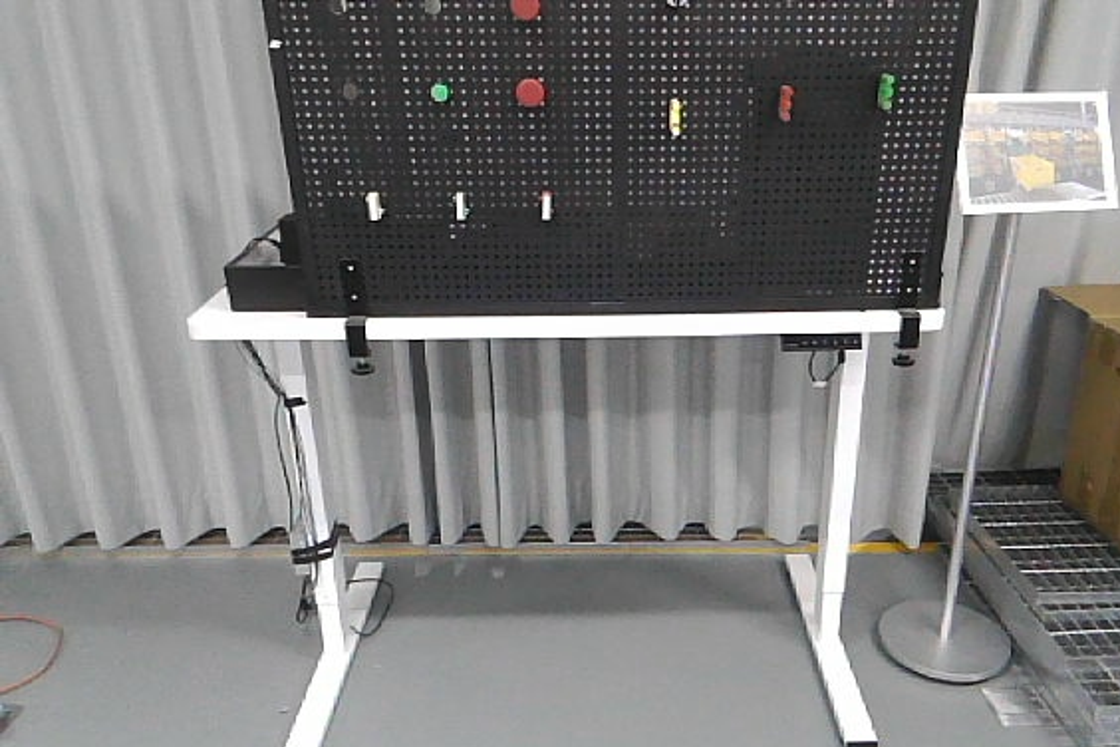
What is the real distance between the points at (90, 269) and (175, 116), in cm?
43.0
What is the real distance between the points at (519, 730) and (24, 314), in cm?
150.8
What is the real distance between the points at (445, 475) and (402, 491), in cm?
14.8
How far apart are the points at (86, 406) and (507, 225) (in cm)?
147.4
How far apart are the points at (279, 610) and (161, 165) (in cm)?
104.7
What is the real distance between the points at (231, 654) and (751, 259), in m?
1.480
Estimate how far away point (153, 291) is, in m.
2.248
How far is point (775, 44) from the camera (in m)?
1.377
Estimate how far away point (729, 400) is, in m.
2.333
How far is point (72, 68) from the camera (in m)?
2.010
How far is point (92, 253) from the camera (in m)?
2.241
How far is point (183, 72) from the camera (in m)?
2.083
